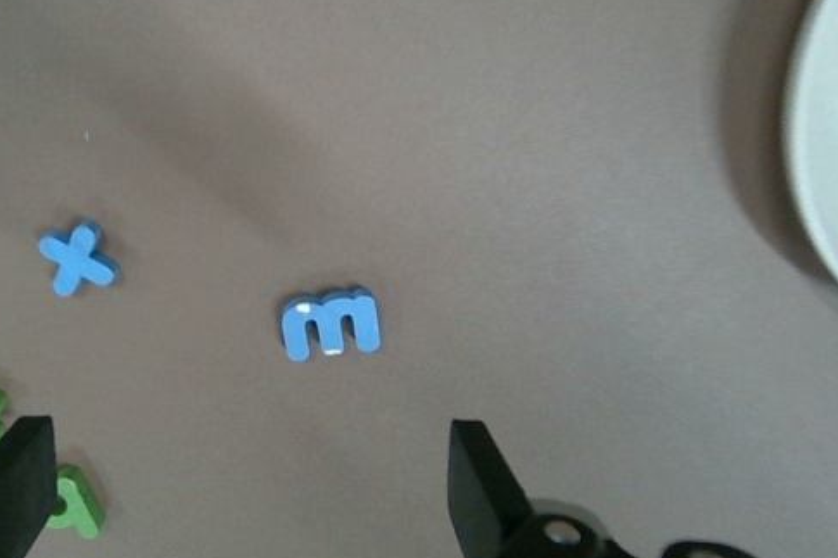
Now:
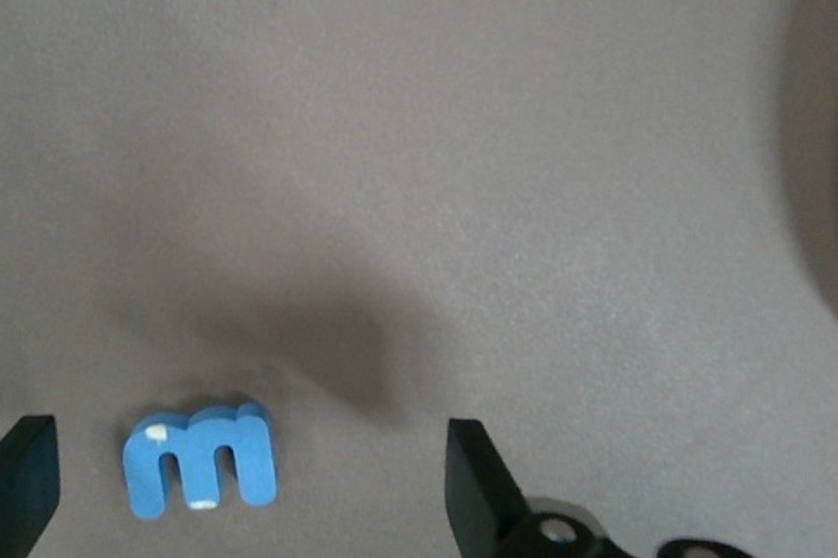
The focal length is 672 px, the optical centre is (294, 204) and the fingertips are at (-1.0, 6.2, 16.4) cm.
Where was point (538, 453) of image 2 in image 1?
[549, 317]
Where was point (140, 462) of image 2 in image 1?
[293, 326]
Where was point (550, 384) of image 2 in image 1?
[559, 273]
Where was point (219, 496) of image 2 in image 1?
[343, 347]
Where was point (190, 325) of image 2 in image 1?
[321, 240]
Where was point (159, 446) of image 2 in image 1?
[305, 316]
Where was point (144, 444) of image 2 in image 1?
[295, 315]
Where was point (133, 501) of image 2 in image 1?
[289, 351]
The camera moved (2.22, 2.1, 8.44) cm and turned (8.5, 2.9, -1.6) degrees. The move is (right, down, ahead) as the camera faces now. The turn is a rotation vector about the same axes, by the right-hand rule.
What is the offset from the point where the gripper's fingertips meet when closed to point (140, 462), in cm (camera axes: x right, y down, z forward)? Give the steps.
Match in image 1: (293, 326)
Lens distortion: small
With the camera's turn undone = (293, 326) rotated by (-8.5, -2.9, 1.6) degrees = (253, 432)
Shift in x = 253 - 140 = 113 px
Pixels from centre = 253 - 294 = -41 px
Depth = (focal length · move right - pixels from centre · move ahead) / shift = (672 · 2.22 - (-41) · 8.44) / 113 = (1491.84 - (-346.04)) / 113 = 1837.88 / 113 = 16.3 cm
Right of the camera = (x - centre x) · depth / focal length = (140 - 294) · 16.3 / 672 = -3.7 cm
Down from the camera = (y - centre y) · depth / focal length = (462 - 204) · 16.3 / 672 = 6.3 cm
Offset = (right, down, depth) - fingertips = (-3.7, 6.3, 16.3) - (-1.0, 6.2, 16.4) = (-2.7, 0.1, -0.1) cm
If I closed now, would that point be between the fingertips? maybe
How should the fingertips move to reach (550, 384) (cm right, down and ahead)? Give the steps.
Match in image 1: (559, 273)
Lens distortion: small
With the camera's turn undone = (559, 273) rotated by (-8.5, -2.9, 1.6) degrees = (524, 381)
Shift in x = 524 - 550 = -26 px
Pixels from centre = 524 - 294 = 230 px
Depth = (focal length · move right - pixels from centre · move ahead) / shift = (672 · 2.22 - 230 · 8.44) / (-26) = (1491.84 - 1941.2) / (-26) = -449.36 / (-26) = 17.3 cm
Right of the camera = (x - centre x) · depth / focal length = (550 - 294) · 17.3 / 672 = 6.6 cm
Down from the camera = (y - centre y) · depth / focal length = (384 - 204) · 17.3 / 672 = 4.6 cm
Offset = (right, down, depth) - fingertips = (6.6, 4.6, 17.3) - (-1.0, 6.2, 16.4) = (7.6, -1.6, 0.9) cm
If I closed now, would that point be between the fingertips? no
